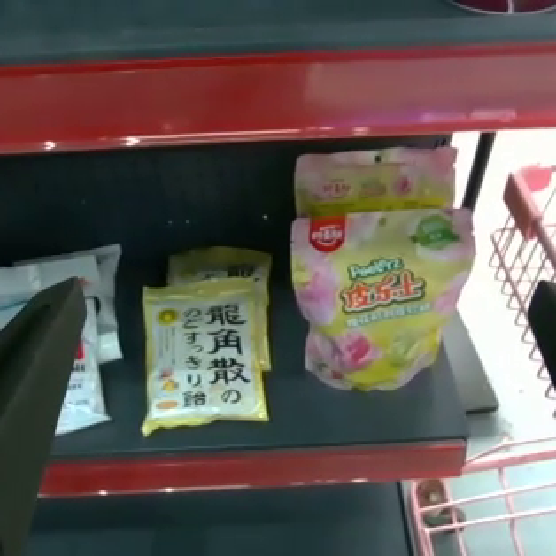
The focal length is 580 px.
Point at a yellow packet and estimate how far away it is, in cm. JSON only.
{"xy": [200, 316], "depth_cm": 67.3}
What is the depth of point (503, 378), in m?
1.296
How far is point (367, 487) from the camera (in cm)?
101.1
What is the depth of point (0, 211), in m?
0.730
